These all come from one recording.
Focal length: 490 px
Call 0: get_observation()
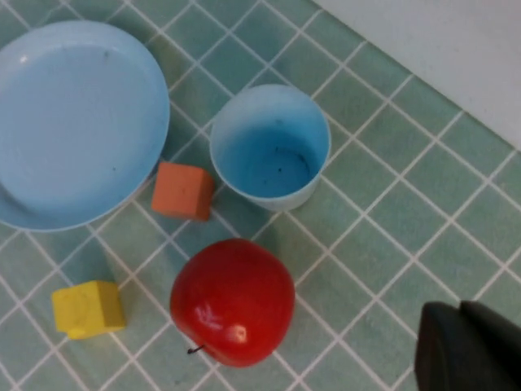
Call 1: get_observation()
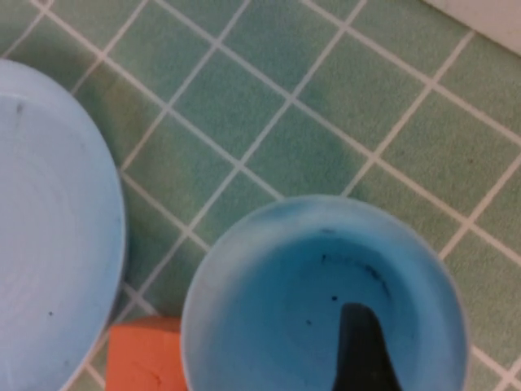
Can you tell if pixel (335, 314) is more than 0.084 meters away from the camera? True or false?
true
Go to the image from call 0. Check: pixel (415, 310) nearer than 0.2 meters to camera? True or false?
false
